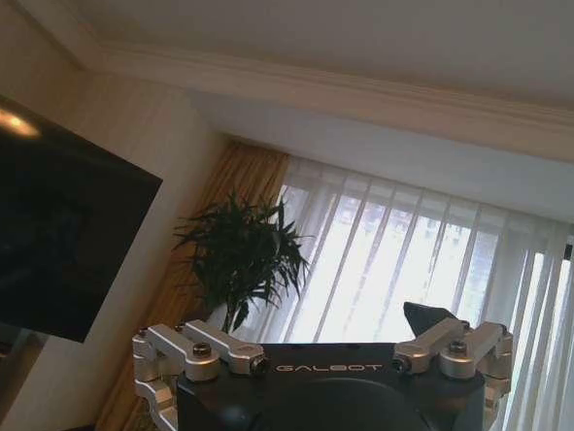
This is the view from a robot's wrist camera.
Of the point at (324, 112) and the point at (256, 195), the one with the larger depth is the point at (256, 195).
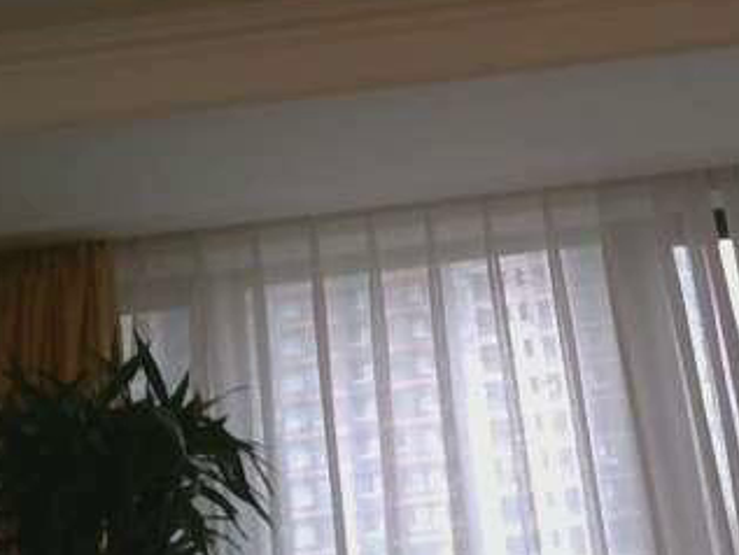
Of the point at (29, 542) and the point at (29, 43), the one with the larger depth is the point at (29, 43).
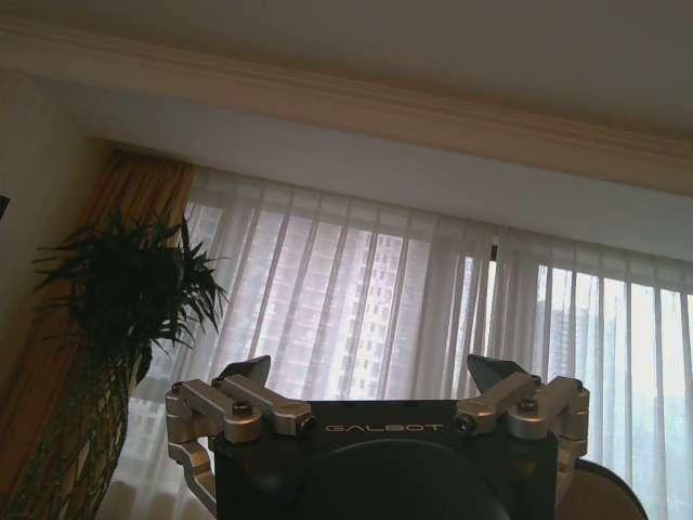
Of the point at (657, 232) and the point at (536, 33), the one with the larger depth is the point at (657, 232).
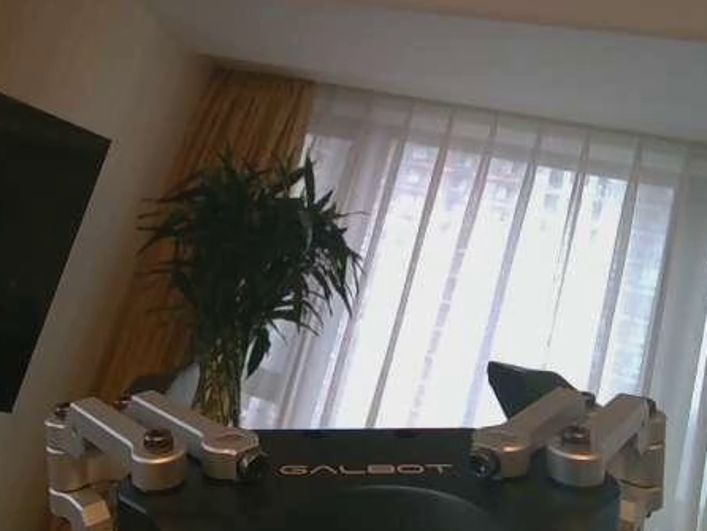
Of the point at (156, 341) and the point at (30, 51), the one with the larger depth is the point at (156, 341).
